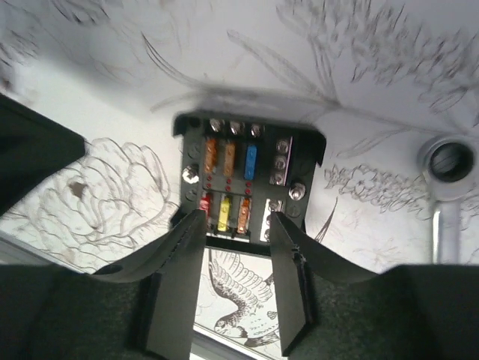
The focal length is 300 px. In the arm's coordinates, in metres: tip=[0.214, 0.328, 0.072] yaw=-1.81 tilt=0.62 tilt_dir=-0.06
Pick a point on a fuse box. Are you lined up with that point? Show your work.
Fuse box: pixel (248, 168)
Spot straight below the gripper: (240, 194)
Offset right in the picture ≈ 0.006 m
Offset up in the picture ≈ 0.018 m
Picture right, in the arm's axes = (cos(yaw), sin(yaw)) = (cos(-1.81), sin(-1.81)) = (-0.237, -0.972)
Picture up, in the arm's axes = (-sin(yaw), cos(yaw)) = (0.972, -0.237)
Move = offset right × picture right + offset up × picture up = 0.006 × (-0.237, -0.972) + 0.018 × (0.972, -0.237) = (0.016, -0.010) m
Target = tip + move = (0.214, 0.328) + (0.016, -0.010) = (0.230, 0.318) m
Length of the move = √(0.016² + (-0.010)²) = 0.019 m
Lined up (within 0.02 m)? 0.019 < 0.02, so yes
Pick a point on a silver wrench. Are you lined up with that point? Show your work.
Silver wrench: pixel (446, 157)
Spot straight below the gripper: (240, 194)
Offset right in the picture ≈ 0.131 m
Offset up in the picture ≈ 0.022 m
Picture right, in the arm's axes = (cos(yaw), sin(yaw)) = (cos(-1.81), sin(-1.81)) = (-0.237, -0.972)
Picture up, in the arm's axes = (-sin(yaw), cos(yaw)) = (0.972, -0.237)
Move = offset right × picture right + offset up × picture up = 0.131 × (-0.237, -0.972) + 0.022 × (0.972, -0.237) = (-0.010, -0.133) m
Target = tip + move = (0.214, 0.328) + (-0.010, -0.133) = (0.204, 0.195) m
Length of the move = √((-0.010)² + (-0.133)²) = 0.133 m
Lined up (within 0.02 m)? 0.133 ≥ 0.02, so no
